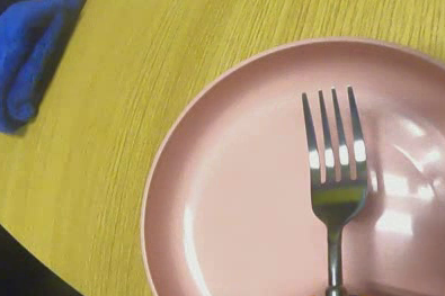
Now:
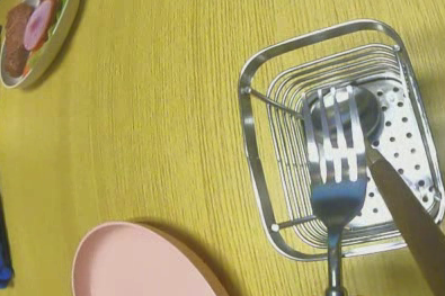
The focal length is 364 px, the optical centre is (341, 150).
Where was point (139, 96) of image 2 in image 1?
out of view
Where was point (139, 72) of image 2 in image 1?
out of view
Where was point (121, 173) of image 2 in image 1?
[359, 3]
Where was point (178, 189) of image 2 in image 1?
out of view
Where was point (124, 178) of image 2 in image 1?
[364, 9]
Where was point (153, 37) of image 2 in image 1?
out of view
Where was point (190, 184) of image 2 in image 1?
out of view
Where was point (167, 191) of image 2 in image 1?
out of view
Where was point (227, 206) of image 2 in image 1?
out of view
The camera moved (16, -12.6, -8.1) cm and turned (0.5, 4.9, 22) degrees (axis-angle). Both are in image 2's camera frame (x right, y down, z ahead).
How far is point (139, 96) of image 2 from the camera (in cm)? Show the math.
In image 1: out of view, so can't triangulate
Depth by eye ~ 30.5 cm
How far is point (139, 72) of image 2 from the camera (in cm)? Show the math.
In image 1: out of view, so can't triangulate
Depth by eye ~ 31.1 cm
